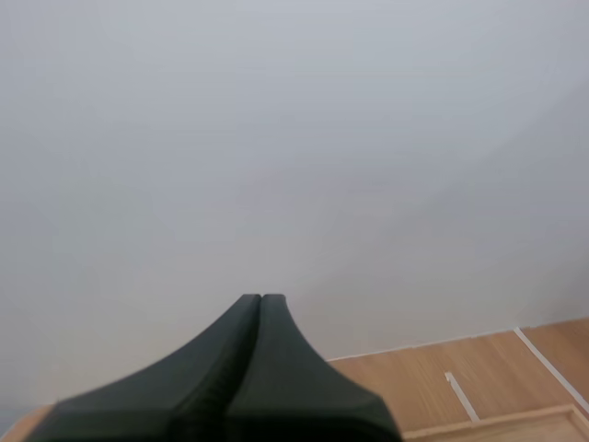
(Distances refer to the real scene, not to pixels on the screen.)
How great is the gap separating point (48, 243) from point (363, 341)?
1.529 feet

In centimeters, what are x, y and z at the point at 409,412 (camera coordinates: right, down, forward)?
(15.6, 28.0, 51.4)

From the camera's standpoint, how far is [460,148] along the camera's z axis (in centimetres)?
44.0

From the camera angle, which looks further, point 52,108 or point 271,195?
point 271,195

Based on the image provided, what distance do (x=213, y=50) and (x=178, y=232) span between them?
0.690 feet

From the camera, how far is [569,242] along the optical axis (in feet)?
1.81

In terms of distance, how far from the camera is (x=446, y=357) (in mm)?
594

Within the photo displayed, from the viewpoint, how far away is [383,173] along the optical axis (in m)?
0.44

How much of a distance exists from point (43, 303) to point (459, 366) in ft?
2.01

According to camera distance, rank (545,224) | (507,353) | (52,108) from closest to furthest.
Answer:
(52,108), (545,224), (507,353)

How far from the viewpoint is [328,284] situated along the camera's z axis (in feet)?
1.69

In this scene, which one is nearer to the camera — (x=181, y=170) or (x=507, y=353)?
(x=181, y=170)

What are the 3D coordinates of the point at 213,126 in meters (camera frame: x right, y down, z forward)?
(-0.092, -0.099, 0.377)

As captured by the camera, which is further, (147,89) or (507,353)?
(507,353)

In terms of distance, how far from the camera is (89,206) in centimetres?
39.7

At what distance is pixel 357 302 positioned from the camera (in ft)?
1.78

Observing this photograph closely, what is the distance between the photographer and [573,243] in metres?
0.56

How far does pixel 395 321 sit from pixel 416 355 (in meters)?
0.08

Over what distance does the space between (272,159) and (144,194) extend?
0.15 m

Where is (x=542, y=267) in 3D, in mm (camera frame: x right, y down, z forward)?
(389, 76, 572)

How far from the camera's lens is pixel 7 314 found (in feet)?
1.47

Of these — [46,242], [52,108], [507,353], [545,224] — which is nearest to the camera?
[52,108]

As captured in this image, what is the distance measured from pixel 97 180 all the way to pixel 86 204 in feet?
0.11
